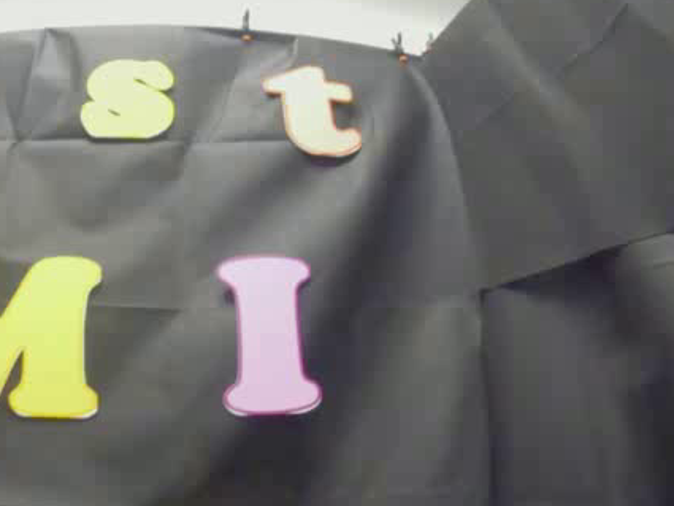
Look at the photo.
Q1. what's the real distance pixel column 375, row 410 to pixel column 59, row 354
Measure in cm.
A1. roughly 55.4cm

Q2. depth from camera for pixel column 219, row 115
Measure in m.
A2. roughly 1.107m

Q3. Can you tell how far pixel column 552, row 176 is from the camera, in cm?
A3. roughly 87.2cm

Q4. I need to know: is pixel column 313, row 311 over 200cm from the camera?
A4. nope

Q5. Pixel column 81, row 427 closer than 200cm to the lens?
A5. yep

